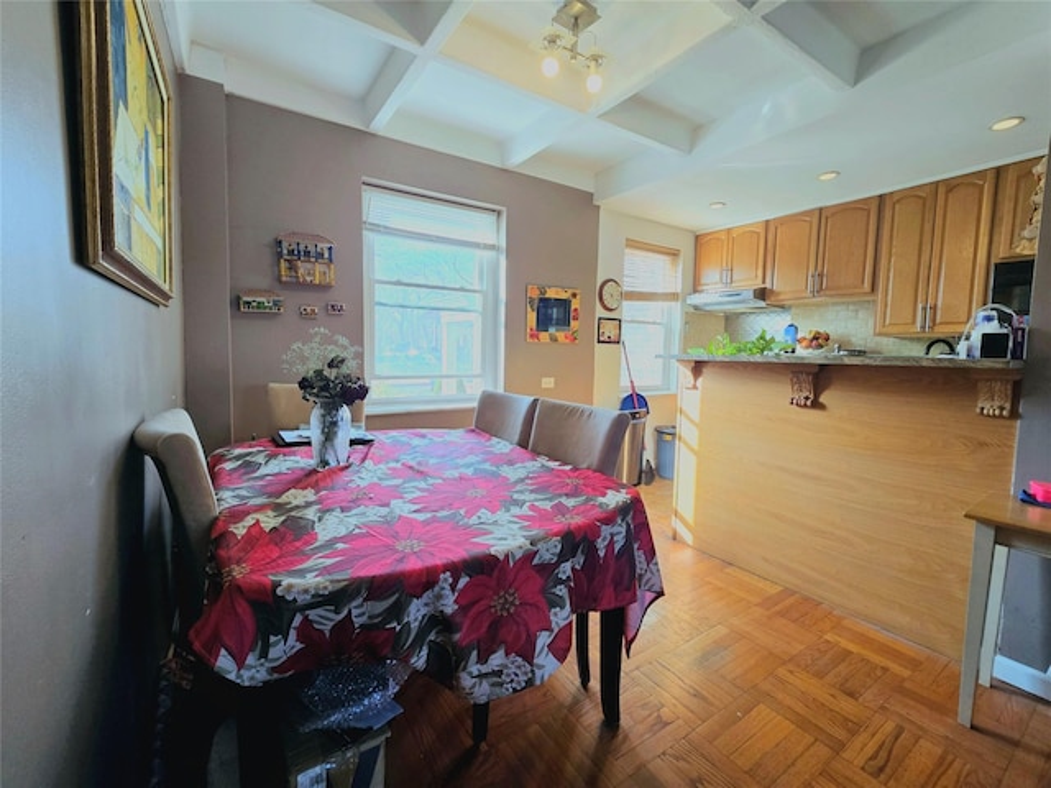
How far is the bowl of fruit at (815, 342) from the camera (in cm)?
378.9
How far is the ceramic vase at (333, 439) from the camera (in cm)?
157.3
